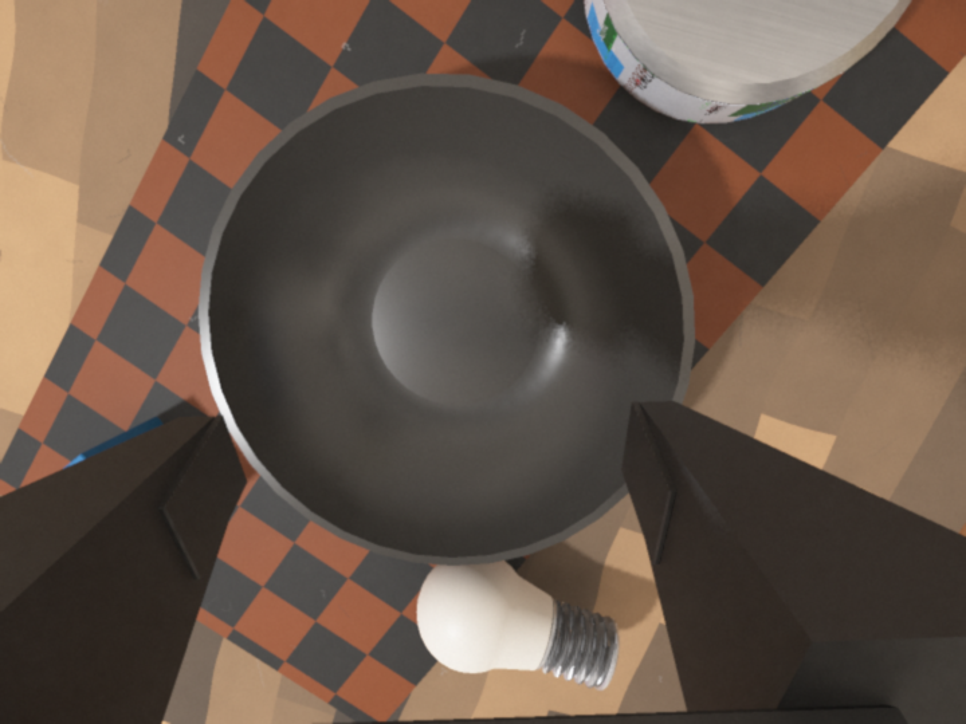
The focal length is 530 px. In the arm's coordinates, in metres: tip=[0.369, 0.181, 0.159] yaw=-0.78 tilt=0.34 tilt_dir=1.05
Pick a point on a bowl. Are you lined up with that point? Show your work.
Bowl: at (443, 317)
Spot straight below the gripper: (477, 339)
Error right in the image: about -0.012 m
Error up in the image: about 0.009 m
Image right, in the arm's axes = (cos(yaw), sin(yaw)) = (cos(-0.78), sin(-0.78)) = (0.711, -0.703)
Image up, in the arm's axes = (-sin(yaw), cos(yaw)) = (0.703, 0.711)
Move = error right * image right + error up * image up = -0.012 * (0.711, -0.703) + 0.009 * (0.703, 0.711) = (-0.002, 0.015) m
Goal = tip + move = (0.369, 0.181) + (-0.002, 0.015) = (0.367, 0.196) m
Distance to move = sqrt((-0.002)^2 + 0.015^2) = 0.015 m
Lined up (within 0.02 m)? 0.015 < 0.02, so yes
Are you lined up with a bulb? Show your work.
Bulb: at (513, 626)
Spot straight below the gripper: (477, 339)
Error right in the image: about 0.012 m
Error up in the image: about -0.095 m
Image right, in the arm's axes = (cos(yaw), sin(yaw)) = (cos(-0.78), sin(-0.78)) = (0.711, -0.703)
Image up, in the arm's axes = (-sin(yaw), cos(yaw)) = (0.703, 0.711)
Move = error right * image right + error up * image up = 0.012 * (0.711, -0.703) + (-0.095) * (0.703, 0.711) = (-0.058, -0.076) m
Goal = tip + move = (0.369, 0.181) + (-0.058, -0.076) = (0.311, 0.105) m
Distance to move = sqrt((-0.058)^2 + (-0.076)^2) = 0.096 m
Lined up (within 0.02 m)? 0.096 >= 0.02, so no
